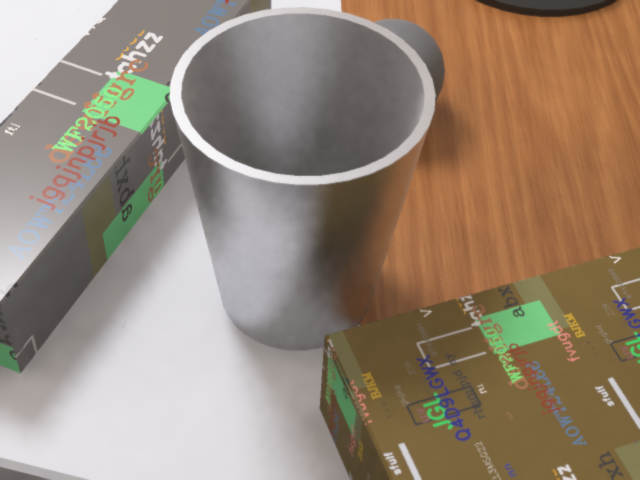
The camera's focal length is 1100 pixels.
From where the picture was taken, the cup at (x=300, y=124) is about 0.354 meters away.
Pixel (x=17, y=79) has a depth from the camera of 0.437 meters.
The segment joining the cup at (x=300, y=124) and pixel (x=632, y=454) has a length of 0.144 meters.
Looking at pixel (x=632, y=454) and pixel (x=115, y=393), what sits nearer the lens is pixel (x=632, y=454).
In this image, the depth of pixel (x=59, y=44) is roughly 0.452 meters.
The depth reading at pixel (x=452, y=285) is 0.376 meters.
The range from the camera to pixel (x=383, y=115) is 0.336 meters.
